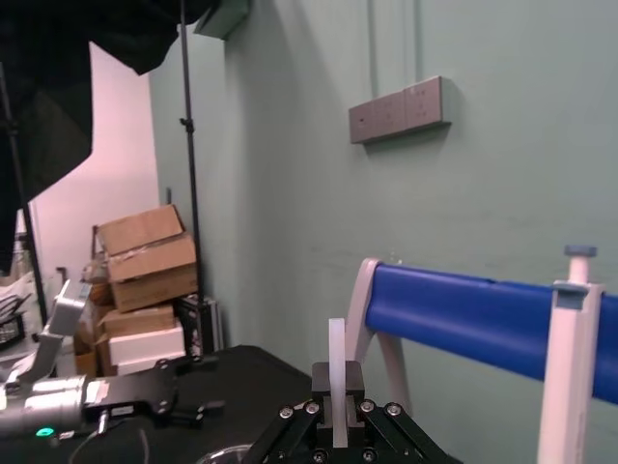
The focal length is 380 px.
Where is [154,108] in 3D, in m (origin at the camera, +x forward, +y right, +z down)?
(2.441, -1.019, -0.835)

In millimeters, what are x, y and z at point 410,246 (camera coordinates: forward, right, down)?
(858, 221, 20)

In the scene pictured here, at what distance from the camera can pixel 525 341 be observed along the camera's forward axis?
11.24 inches

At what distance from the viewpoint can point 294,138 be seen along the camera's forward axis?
119.9 centimetres

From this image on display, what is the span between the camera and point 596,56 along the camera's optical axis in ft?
1.815

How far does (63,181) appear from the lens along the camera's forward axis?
221.6 cm

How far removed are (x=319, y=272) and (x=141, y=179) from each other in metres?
1.811

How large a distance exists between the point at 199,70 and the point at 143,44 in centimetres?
66.2

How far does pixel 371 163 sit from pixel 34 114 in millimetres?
997

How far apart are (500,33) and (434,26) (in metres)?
0.151

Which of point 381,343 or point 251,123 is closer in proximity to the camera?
point 381,343

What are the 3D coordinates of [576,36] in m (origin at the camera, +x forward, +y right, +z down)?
(0.570, 0.399, -0.305)

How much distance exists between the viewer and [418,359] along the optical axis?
868 millimetres

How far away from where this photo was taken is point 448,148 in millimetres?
761

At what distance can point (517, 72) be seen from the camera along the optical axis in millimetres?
642

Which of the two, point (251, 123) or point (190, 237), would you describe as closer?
point (251, 123)

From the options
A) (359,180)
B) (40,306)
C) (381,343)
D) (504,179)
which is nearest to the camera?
(381,343)

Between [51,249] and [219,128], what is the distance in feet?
4.483

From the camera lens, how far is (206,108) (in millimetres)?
1769

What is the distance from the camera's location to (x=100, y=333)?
6.083ft

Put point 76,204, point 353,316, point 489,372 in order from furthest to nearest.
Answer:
point 76,204 > point 489,372 > point 353,316

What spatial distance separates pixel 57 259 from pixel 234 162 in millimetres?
1429

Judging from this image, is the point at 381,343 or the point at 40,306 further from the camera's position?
the point at 40,306
